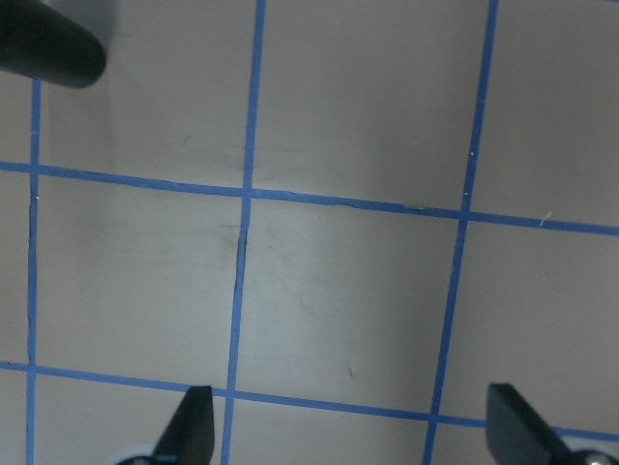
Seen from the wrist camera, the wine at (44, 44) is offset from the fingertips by 9.6 inches to the left.
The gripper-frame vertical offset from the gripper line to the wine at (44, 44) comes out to 7.8 inches up.
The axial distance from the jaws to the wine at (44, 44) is 9.7 inches.
